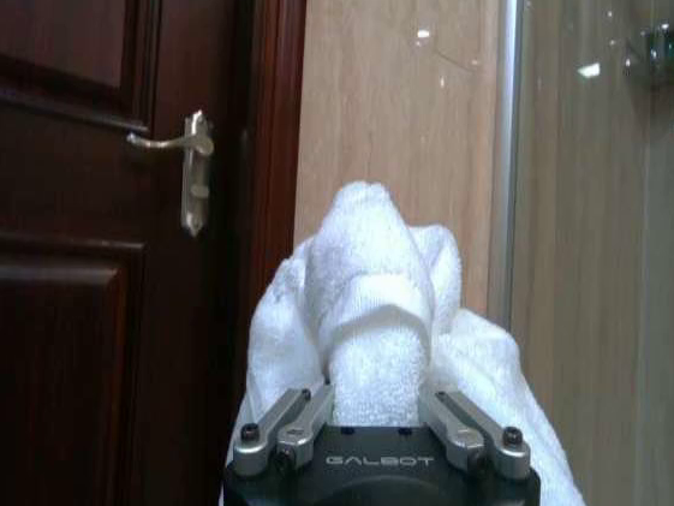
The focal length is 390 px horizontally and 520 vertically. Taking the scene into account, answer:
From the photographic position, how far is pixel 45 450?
0.541 m

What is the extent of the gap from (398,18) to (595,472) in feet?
3.768

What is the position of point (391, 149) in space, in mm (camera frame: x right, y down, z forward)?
(100, -143, 718)

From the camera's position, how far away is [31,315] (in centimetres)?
53.0

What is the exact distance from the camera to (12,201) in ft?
1.692

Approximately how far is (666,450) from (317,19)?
1.453 m

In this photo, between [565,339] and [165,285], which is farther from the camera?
[565,339]

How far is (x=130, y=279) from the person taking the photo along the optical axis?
58.7 cm

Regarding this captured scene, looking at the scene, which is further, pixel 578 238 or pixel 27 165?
pixel 578 238

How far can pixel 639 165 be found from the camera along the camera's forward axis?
131.5 centimetres

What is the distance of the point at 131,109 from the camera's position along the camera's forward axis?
0.583 meters

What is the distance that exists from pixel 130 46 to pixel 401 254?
1.814ft

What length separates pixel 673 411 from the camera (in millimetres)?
1216

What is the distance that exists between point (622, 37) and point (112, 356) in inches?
61.06

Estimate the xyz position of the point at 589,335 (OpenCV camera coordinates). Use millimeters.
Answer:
(751, 185, 1139)

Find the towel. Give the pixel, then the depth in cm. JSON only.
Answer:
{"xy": [373, 321], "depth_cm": 19.1}

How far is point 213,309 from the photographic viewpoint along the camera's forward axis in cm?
63.9

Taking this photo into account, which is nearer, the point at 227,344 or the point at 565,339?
the point at 227,344
